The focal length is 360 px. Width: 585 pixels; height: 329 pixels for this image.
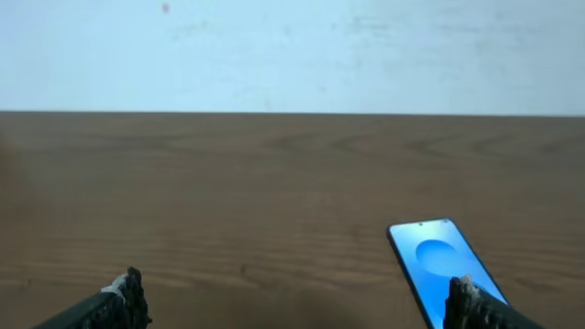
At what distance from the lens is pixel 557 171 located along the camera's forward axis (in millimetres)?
468

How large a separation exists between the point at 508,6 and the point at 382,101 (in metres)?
0.219

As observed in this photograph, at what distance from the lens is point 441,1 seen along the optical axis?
506 millimetres

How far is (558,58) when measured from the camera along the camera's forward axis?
54.8cm

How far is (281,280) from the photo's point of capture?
33.0 centimetres

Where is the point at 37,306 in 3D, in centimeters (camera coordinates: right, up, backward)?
(-22.3, -12.5, -30.9)

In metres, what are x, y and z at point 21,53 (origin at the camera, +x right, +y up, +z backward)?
(-0.421, 0.173, -0.563)

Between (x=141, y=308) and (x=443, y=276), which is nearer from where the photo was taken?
(x=141, y=308)

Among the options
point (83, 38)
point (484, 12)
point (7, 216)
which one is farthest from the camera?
point (83, 38)

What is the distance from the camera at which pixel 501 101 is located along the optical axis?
589mm

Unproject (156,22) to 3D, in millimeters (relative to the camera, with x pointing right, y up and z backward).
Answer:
(-200, 209, -534)

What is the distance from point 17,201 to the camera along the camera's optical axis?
1.395ft

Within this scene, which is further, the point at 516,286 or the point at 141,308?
the point at 516,286

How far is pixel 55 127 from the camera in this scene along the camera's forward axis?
22.62 inches

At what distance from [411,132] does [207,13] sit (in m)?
0.352

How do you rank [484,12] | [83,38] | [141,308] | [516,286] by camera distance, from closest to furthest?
1. [141,308]
2. [516,286]
3. [484,12]
4. [83,38]

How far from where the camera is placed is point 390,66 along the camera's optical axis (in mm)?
560

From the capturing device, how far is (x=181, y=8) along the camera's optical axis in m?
0.522

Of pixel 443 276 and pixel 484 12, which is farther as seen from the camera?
pixel 484 12

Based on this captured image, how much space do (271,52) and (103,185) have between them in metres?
0.304

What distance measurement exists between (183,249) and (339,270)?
0.159 m

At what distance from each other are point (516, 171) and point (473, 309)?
1.522 ft

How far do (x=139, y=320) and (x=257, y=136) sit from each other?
0.456 metres
